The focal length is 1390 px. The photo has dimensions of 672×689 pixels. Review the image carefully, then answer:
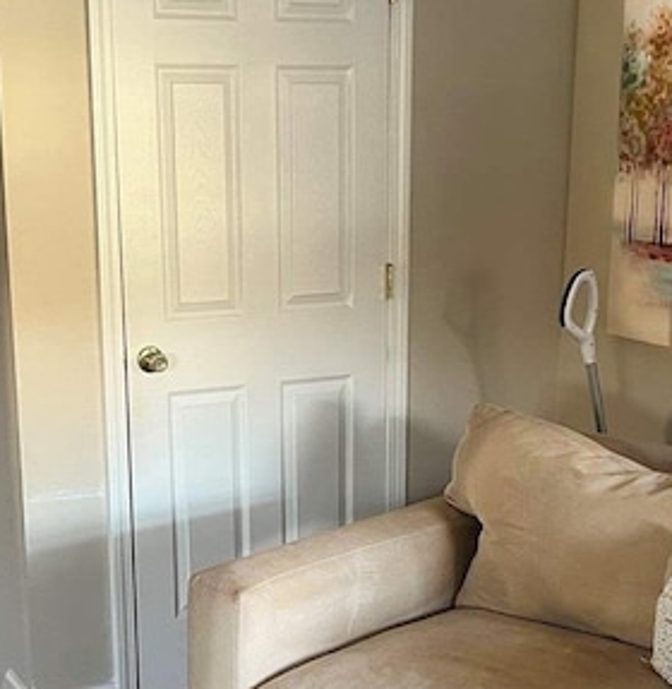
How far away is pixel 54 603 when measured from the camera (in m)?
3.30

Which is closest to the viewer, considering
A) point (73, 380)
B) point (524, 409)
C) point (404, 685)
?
point (404, 685)

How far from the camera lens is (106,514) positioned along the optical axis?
3.33m

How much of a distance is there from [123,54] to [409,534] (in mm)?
1274

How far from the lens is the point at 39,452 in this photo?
3.23m

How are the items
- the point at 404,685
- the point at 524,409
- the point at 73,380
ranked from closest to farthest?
the point at 404,685, the point at 73,380, the point at 524,409

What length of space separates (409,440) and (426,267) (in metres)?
0.47

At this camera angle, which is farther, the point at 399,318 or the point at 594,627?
the point at 399,318

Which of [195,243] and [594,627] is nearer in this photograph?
[594,627]

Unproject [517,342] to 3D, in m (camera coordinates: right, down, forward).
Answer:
(0.50, -0.01, 3.83)

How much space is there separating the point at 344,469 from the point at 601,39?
1.32 meters

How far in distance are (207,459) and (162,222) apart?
1.99ft

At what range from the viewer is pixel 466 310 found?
12.3 feet

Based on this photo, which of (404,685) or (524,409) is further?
(524,409)

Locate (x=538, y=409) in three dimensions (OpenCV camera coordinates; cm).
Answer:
(57, 18, 392)

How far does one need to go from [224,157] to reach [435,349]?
799 mm

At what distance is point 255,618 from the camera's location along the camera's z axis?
99.4 inches

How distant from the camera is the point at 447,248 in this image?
368 centimetres

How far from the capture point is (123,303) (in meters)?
3.27

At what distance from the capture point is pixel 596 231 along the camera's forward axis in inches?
148

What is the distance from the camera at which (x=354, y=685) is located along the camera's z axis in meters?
2.45

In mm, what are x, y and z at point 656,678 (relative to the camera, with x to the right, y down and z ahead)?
(572, 596, 2455)

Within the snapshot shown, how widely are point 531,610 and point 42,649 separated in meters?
1.25
